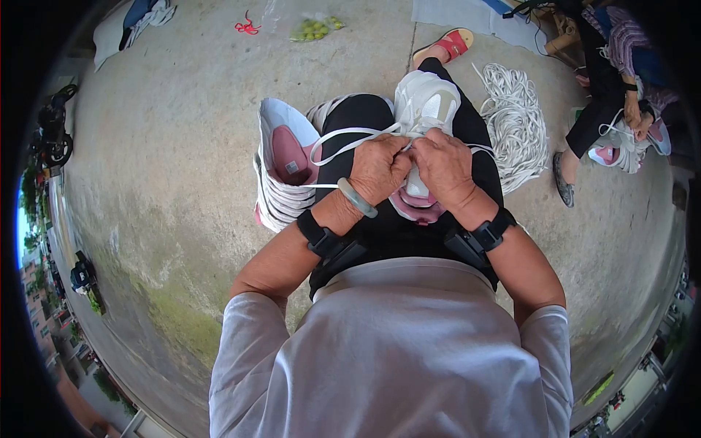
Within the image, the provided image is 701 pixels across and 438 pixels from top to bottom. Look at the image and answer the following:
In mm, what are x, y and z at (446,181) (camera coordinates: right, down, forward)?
(104, -58, 256)

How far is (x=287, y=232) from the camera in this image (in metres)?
0.270

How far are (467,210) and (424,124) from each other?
0.143 m

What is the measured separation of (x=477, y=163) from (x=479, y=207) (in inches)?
4.50

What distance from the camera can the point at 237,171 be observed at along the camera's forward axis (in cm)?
75.2

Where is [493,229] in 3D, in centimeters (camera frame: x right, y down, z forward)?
(16.3, 0.0, 24.2)

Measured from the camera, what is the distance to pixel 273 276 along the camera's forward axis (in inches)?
10.08

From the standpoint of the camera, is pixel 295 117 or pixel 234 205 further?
pixel 234 205

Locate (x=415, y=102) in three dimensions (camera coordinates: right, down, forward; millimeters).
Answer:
(86, -203, 311)

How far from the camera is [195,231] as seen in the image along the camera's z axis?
2.783 ft

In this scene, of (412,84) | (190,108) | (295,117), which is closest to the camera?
(412,84)

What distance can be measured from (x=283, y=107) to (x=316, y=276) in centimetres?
38.1

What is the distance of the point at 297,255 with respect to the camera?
26.2 cm

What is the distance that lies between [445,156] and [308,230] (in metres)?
0.186

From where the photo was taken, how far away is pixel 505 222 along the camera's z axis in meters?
0.239

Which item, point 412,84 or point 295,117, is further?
point 295,117

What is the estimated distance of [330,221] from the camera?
265 millimetres

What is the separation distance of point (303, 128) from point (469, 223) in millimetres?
419

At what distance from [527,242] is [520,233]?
0.053 ft

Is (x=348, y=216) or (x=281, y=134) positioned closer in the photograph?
(x=348, y=216)

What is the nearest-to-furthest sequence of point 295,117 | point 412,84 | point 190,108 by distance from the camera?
point 412,84 → point 295,117 → point 190,108

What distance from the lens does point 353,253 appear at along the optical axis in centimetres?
30.9

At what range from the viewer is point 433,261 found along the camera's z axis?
11.65 inches
